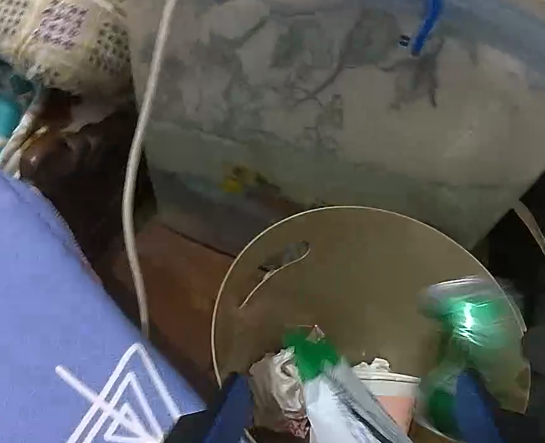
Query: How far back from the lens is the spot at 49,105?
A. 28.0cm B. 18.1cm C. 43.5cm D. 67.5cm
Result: C
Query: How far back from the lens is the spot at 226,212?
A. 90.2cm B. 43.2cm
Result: B
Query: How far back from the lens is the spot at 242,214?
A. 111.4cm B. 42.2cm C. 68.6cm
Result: B
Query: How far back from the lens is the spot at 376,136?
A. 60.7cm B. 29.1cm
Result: B
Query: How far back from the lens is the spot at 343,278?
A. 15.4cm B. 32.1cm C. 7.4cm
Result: B
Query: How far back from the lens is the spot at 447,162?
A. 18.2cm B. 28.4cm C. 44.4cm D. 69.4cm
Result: B
